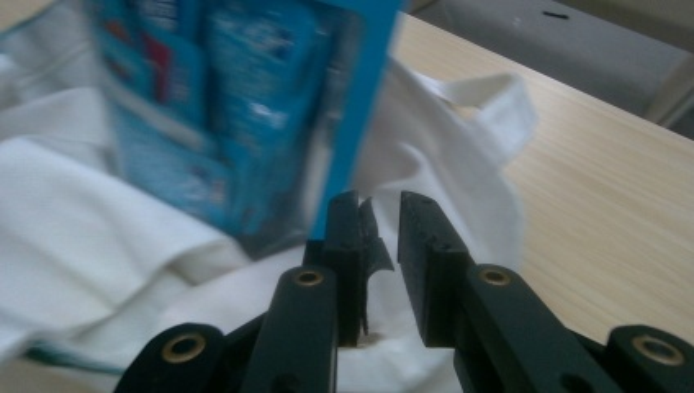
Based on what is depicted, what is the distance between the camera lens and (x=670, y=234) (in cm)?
26.1

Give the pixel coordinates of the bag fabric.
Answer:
(90, 238)

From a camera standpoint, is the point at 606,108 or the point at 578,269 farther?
the point at 606,108

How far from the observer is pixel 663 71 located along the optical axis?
1.64m

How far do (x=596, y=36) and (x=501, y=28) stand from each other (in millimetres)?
496

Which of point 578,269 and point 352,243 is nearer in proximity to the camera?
point 352,243

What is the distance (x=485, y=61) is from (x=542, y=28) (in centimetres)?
177.7

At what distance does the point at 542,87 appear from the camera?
1.179 ft

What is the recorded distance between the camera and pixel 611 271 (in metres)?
0.24

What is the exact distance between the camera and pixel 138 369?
0.05 meters

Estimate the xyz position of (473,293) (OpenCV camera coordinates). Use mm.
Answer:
(24, 18, 66)

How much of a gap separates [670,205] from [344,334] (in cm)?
32.7

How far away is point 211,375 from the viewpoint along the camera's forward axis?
51 millimetres

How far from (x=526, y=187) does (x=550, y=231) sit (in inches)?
1.57

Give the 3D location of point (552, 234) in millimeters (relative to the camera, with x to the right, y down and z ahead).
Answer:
(146, 28, 252)

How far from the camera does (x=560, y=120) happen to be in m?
0.33

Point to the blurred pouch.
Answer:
(246, 90)

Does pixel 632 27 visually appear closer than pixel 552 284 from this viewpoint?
No

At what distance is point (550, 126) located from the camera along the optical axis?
32.3 cm
